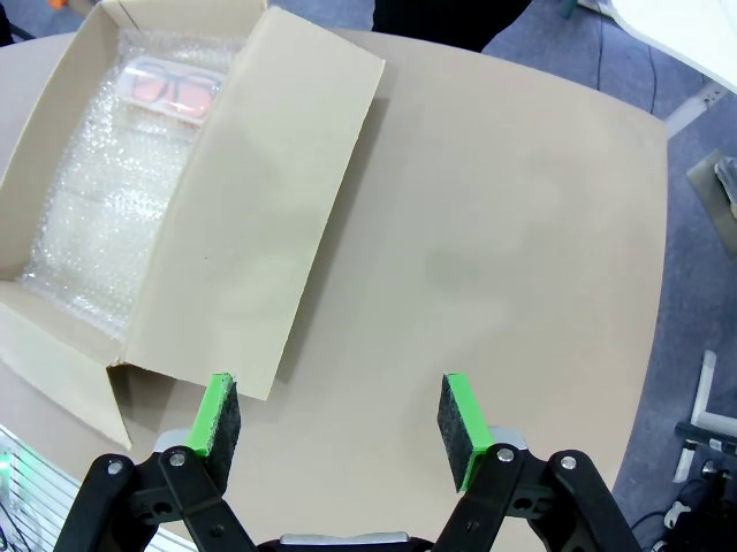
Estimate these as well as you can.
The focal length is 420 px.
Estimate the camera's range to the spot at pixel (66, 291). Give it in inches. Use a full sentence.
By my estimate, the spot at pixel (66, 291) is 15.5 inches from the camera.
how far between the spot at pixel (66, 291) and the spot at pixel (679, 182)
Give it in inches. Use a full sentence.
The straight-line distance between the spot at pixel (66, 291) and the spot at pixel (679, 182) is 73.1 inches.
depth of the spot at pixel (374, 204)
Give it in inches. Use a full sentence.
The distance between the camera and the spot at pixel (374, 204) comes out to 15.4 inches.
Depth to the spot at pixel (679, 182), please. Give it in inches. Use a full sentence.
Seen from the camera, the spot at pixel (679, 182) lies at a depth of 50.7 inches.
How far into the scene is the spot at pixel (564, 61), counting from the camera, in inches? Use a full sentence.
The spot at pixel (564, 61) has a depth from the camera of 53.1 inches.
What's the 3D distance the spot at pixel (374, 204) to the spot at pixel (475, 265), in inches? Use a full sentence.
The spot at pixel (374, 204) and the spot at pixel (475, 265) are 4.4 inches apart.
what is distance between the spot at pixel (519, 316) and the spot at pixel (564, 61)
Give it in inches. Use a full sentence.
The spot at pixel (564, 61) lies at a distance from the spot at pixel (519, 316) of about 57.9 inches.
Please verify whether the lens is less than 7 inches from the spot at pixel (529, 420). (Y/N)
N.
